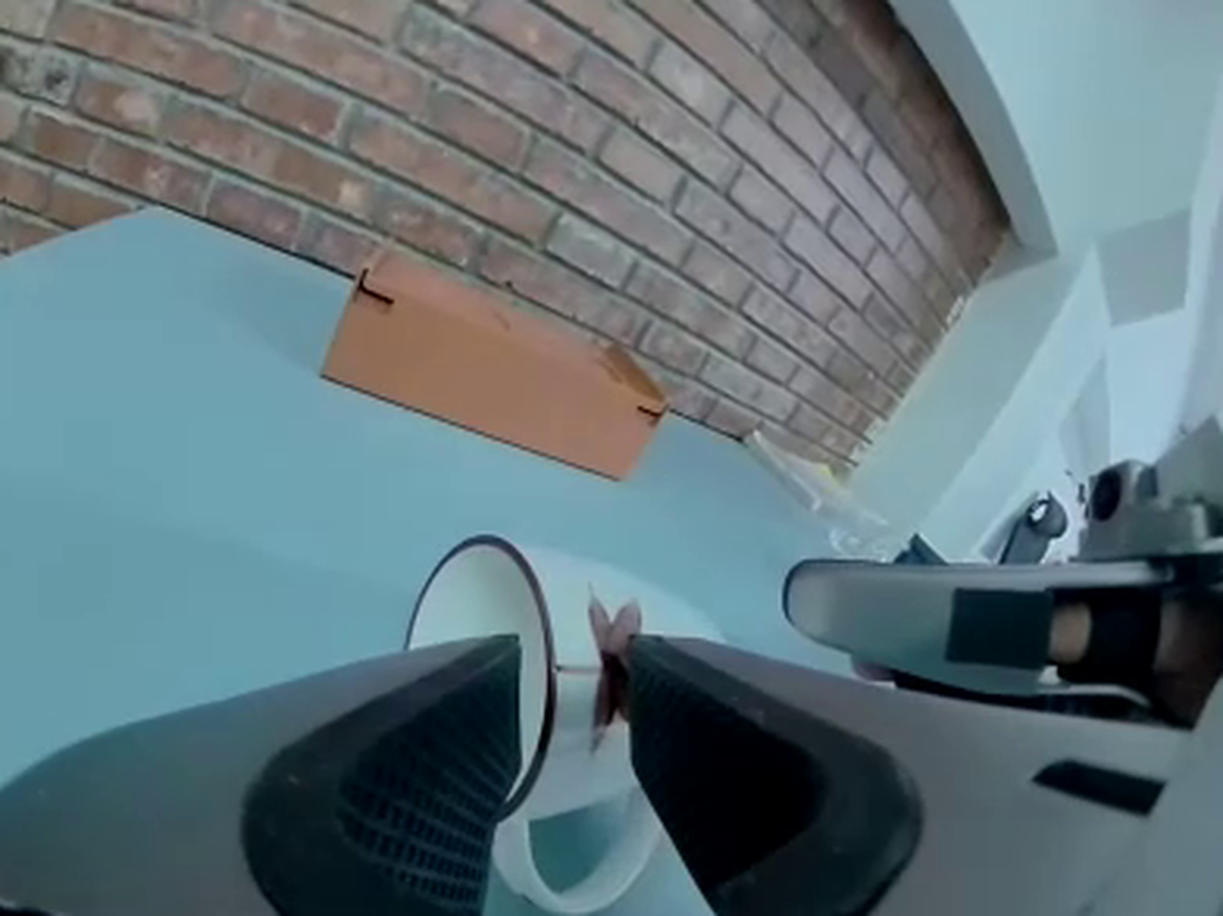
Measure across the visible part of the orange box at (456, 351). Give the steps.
Real span ≈ 23.1 cm
Edges: (345, 309), (651, 427)
Span in pixels = √((651 − 345)² + (427 − 309)²) = 328 px
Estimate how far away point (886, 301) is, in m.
0.730
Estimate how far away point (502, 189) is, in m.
0.480
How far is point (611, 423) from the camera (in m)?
0.350
